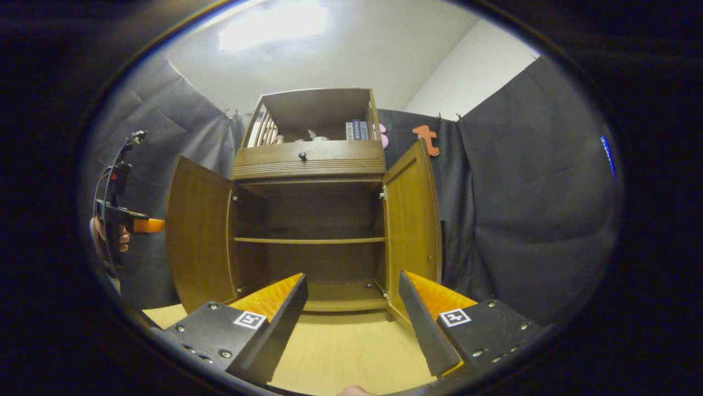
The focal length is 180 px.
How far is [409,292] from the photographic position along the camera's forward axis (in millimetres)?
121

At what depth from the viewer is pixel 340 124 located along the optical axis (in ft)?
3.35

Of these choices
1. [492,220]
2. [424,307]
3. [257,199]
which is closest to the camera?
[424,307]

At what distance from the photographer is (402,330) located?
0.41m

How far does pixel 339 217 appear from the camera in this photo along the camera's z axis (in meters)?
0.88

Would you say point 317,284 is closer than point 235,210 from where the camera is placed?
No

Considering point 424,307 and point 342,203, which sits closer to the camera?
point 424,307

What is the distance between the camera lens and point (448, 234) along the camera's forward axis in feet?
3.58

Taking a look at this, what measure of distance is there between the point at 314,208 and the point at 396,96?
257.2 centimetres

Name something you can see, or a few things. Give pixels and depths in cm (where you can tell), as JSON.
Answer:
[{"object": "wooden shoe cabinet", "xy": [307, 159], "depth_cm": 56.9}, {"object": "bare shelf", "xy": [307, 241]}, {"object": "light wooden tabletop", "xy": [340, 352]}]

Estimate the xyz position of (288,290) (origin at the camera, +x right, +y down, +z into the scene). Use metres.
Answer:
(-0.050, 0.077, 0.114)

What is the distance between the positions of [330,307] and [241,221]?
1.564ft

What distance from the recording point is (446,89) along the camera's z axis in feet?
4.92

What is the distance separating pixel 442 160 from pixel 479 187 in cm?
37.1

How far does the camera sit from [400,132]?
3.908 ft

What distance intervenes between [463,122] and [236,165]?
1.73 meters

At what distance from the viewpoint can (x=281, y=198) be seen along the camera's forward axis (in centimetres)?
84.5

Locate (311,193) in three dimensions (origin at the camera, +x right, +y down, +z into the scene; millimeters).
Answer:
(-181, -44, 753)
